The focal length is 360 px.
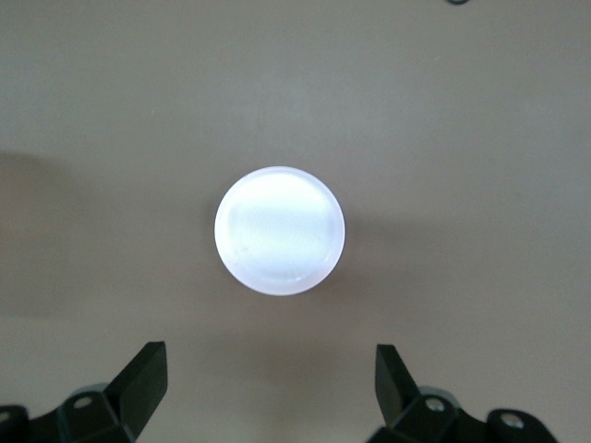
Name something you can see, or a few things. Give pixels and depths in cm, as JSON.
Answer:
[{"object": "pink plate", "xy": [280, 231], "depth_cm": 52.1}]

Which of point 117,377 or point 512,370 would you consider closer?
point 117,377

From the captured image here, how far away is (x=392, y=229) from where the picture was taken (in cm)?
51.8

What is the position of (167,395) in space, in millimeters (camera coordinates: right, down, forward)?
(-212, 280, 576)

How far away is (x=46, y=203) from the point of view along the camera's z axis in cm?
53.1

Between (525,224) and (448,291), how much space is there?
0.145 metres

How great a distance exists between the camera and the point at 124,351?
566 mm

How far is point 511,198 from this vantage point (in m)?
0.504

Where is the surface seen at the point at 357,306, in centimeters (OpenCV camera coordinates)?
(9.0, 12.7, 53.9)

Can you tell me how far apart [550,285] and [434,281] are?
0.562 feet

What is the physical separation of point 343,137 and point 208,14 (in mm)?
246

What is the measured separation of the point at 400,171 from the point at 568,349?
1.239ft

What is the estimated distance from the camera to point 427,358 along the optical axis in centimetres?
54.9

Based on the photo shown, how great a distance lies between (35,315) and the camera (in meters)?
0.561

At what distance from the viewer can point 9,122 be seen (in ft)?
1.684

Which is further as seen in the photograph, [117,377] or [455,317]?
[455,317]

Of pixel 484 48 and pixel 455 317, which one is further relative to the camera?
pixel 455 317

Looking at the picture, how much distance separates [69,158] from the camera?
51.9cm
